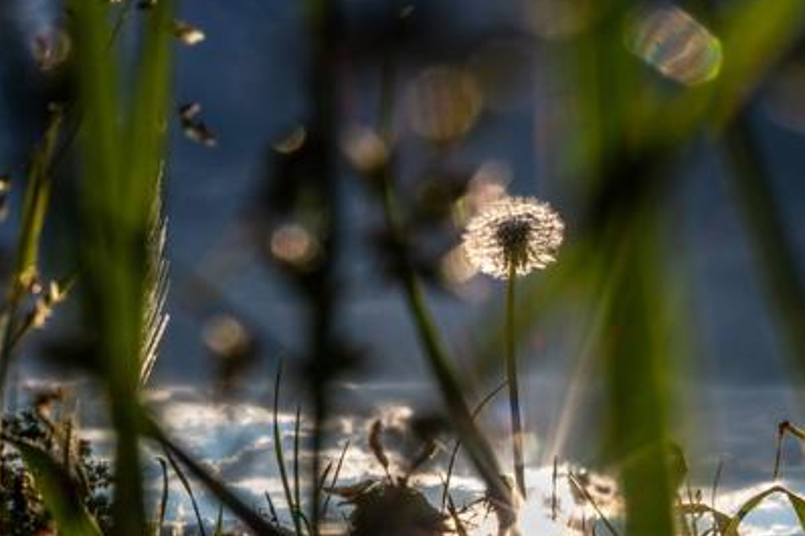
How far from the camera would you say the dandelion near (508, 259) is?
about 0.823 m
